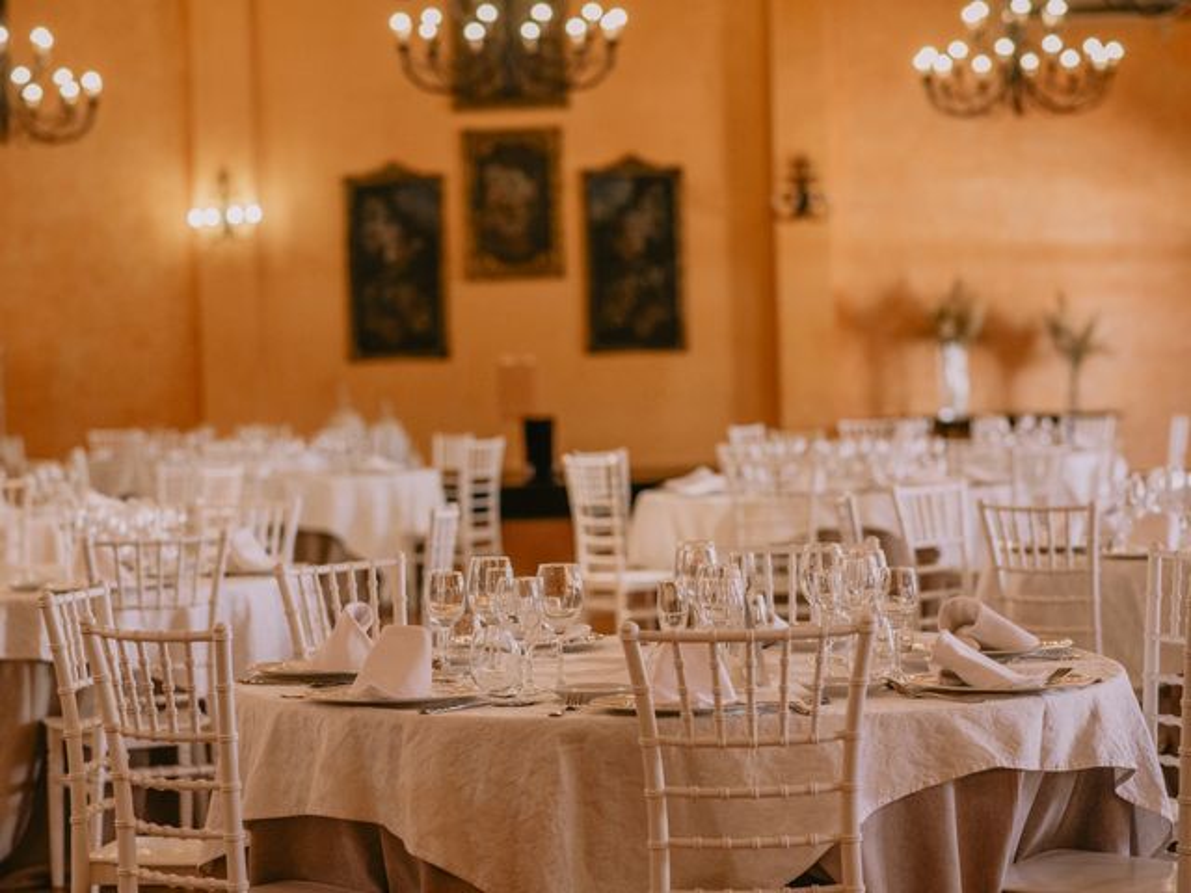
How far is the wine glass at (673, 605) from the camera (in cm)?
397.1
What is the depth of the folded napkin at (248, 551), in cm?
683.6
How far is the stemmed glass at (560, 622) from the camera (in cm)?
411.7
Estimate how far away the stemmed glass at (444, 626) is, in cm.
423.0
